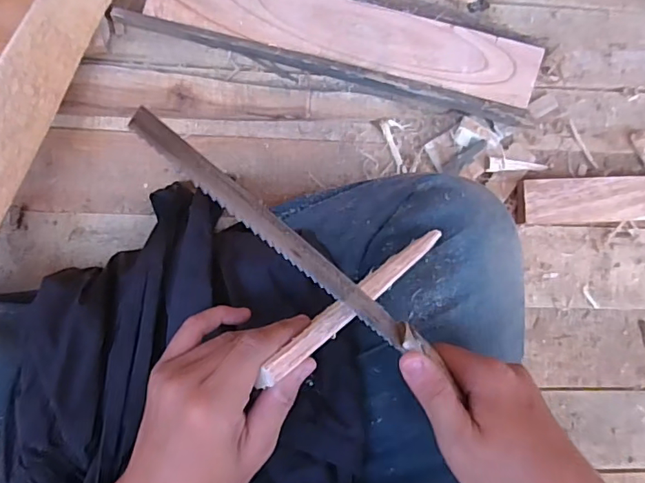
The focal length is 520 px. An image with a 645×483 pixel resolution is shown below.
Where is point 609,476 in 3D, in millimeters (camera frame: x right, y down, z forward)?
(322, 265, 589)

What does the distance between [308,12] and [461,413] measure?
398mm

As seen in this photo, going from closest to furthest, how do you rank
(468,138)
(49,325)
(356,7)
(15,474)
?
1. (15,474)
2. (49,325)
3. (356,7)
4. (468,138)

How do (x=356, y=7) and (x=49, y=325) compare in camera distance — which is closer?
(x=49, y=325)

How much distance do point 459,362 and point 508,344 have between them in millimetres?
95

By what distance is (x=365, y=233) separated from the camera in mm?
380

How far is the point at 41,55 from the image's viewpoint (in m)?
0.463

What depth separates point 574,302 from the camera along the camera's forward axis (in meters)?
0.592

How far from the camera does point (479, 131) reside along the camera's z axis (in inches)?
22.50

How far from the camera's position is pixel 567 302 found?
591 mm

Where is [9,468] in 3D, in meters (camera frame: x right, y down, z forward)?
(-0.192, 0.140, 0.309)

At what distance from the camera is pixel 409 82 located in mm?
526

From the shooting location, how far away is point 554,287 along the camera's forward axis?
59.0 centimetres

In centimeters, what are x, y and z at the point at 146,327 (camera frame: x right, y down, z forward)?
(-12.3, 6.1, 35.7)

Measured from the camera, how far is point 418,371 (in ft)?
0.949

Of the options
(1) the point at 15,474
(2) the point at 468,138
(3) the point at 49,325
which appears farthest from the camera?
(2) the point at 468,138

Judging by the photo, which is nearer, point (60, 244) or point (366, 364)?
point (366, 364)

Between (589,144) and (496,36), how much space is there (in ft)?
0.586

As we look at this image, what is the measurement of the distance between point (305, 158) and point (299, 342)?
317 mm

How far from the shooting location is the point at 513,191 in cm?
58.2

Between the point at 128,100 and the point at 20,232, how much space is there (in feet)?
0.565

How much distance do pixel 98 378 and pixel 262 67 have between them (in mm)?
363
